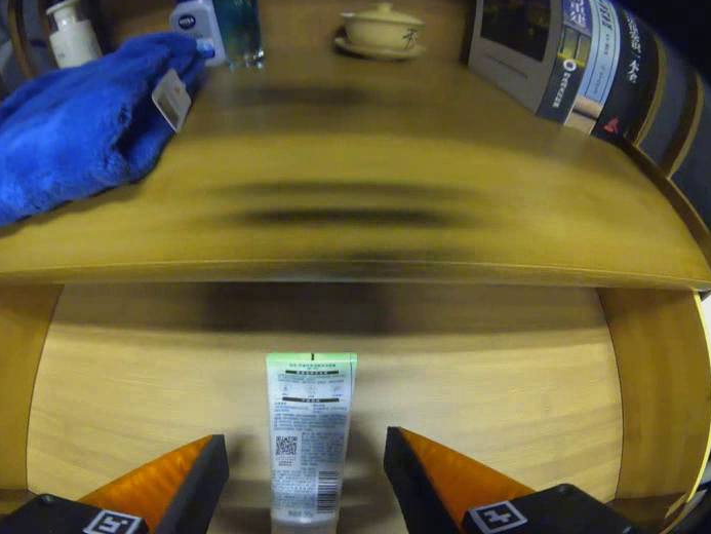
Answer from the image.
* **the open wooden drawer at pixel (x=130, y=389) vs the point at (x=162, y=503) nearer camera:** The point at (x=162, y=503).
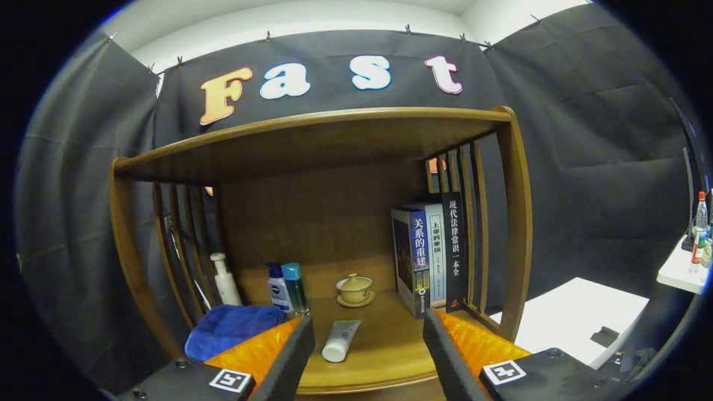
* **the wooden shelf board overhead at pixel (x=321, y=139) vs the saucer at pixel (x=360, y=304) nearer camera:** The wooden shelf board overhead.
